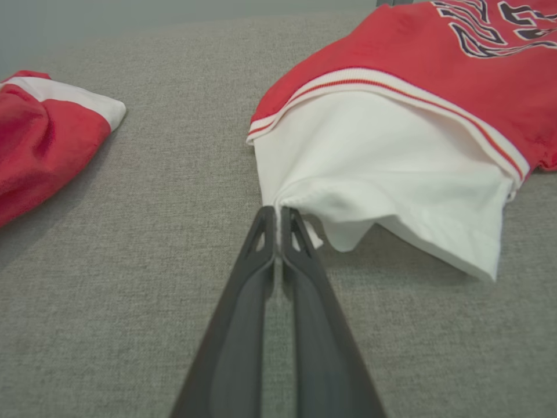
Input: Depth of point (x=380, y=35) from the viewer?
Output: Roughly 0.166 meters.
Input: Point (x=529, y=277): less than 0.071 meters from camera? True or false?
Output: False.
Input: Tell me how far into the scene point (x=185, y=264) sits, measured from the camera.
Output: About 0.136 meters.
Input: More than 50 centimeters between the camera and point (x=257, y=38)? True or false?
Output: False.
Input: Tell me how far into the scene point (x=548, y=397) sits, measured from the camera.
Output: Roughly 0.104 meters from the viewpoint.
